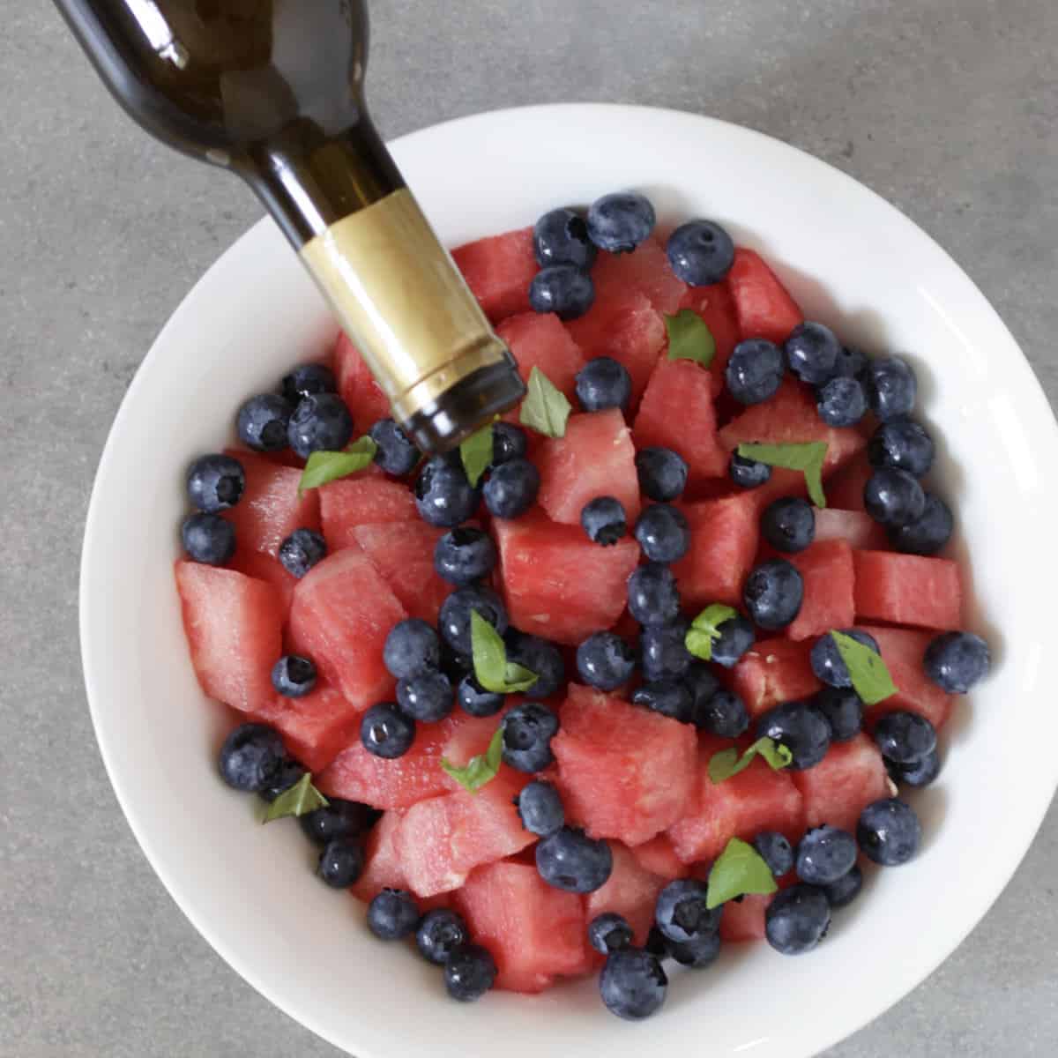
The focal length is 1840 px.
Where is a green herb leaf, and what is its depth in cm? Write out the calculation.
Position in the image: (793, 461)
Endpoints: (740, 444), (822, 475)
Apparent size = √((822 − 740)² + (475 − 444)²) = 88 px
Real size ≈ 2.1 cm
Depth = focal length × real size ÷ apparent size = 1840 × 2.1 ÷ 88 = 43.9 cm
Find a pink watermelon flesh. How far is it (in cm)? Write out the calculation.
Position in the image: (347, 625)
Endpoints: (332, 555), (364, 708)
Apparent size = √((364 − 332)² + (708 − 555)²) = 156 px
Real size ≈ 3.8 cm
Depth = focal length × real size ÷ apparent size = 1840 × 3.8 ÷ 156 = 44.8 cm
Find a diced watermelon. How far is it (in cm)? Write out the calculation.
Position in the image: (621, 766)
Endpoints: (570, 683), (667, 825)
Apparent size = √((667 − 570)² + (825 − 683)²) = 172 px
Real size ≈ 4.1 cm
Depth = focal length × real size ÷ apparent size = 1840 × 4.1 ÷ 172 = 43.9 cm
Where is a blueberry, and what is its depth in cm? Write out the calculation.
Position in the image: (573, 861)
Endpoints: (536, 850), (610, 871)
Apparent size = √((610 − 536)² + (871 − 850)²) = 77 px
Real size ≈ 1.8 cm
Depth = focal length × real size ÷ apparent size = 1840 × 1.8 ÷ 77 = 43.0 cm
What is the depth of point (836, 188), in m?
0.452
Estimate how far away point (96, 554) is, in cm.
45.0
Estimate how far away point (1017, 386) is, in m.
0.451
